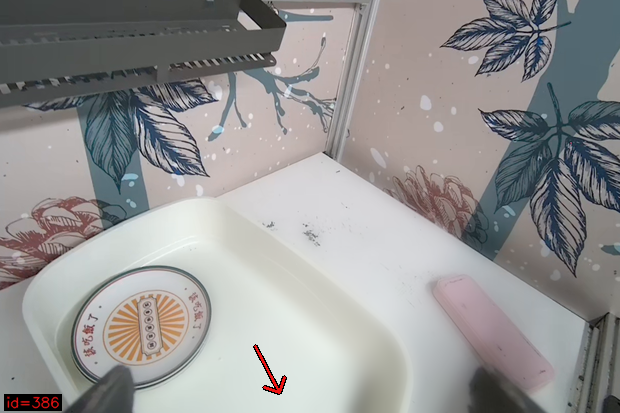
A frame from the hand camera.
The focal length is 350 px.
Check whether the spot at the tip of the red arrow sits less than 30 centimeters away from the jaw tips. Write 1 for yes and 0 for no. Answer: 0
